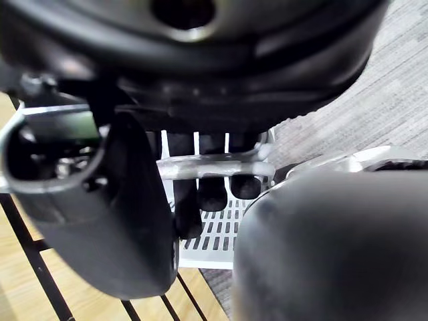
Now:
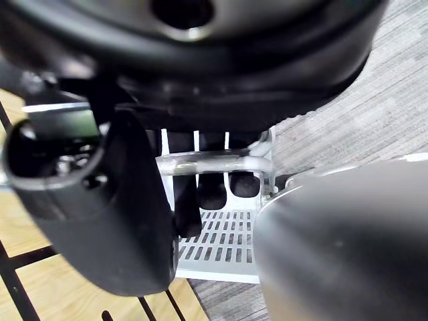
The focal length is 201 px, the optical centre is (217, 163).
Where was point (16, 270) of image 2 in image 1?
[40, 252]
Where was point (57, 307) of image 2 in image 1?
[80, 288]
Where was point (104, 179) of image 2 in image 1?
on the gripper
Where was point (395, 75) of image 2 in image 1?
[398, 56]
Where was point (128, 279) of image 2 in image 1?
on the gripper
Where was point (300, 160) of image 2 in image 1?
[308, 149]
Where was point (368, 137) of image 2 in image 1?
[375, 120]
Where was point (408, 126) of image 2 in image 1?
[415, 106]
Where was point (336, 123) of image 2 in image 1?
[341, 109]
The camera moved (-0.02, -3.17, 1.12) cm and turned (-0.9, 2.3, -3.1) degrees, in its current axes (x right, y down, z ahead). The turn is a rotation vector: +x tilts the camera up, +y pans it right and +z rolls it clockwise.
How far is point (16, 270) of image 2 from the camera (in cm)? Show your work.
Match in image 1: (40, 252)
Lens distortion: too large to triangulate
Depth by eye ≈ 23.7 cm
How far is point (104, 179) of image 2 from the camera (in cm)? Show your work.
Match in image 1: it moves with the camera, so can't triangulate
Depth by eye ≈ 4.6 cm
